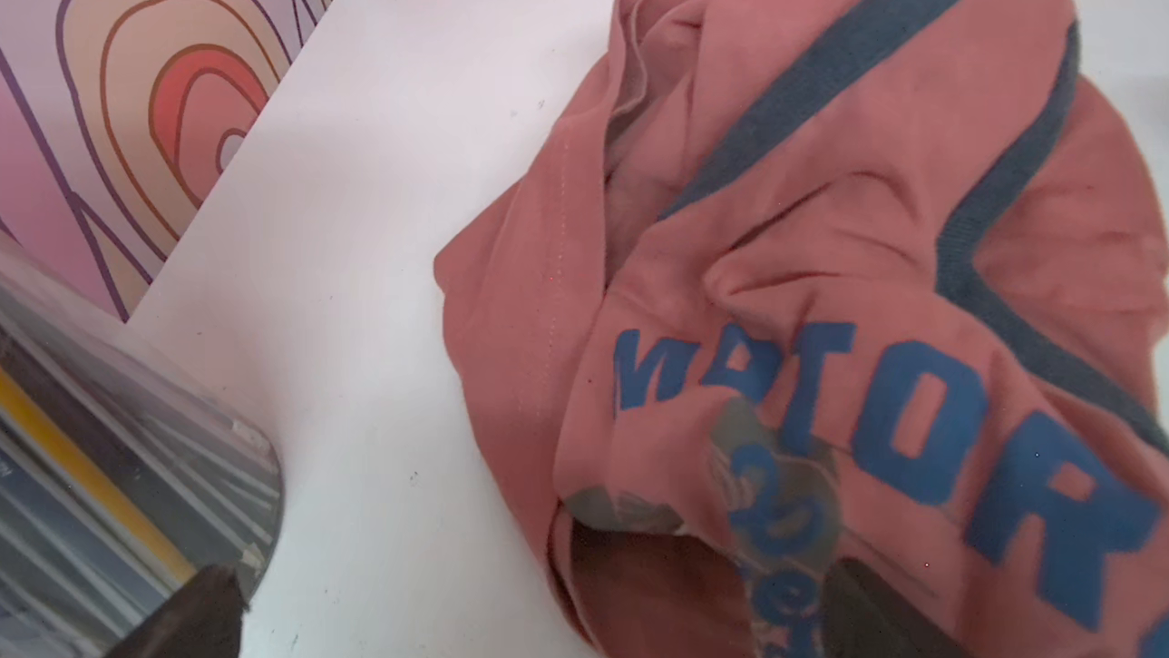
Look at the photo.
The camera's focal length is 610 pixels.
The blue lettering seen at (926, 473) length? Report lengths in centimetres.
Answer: It's about 2.5 centimetres long.
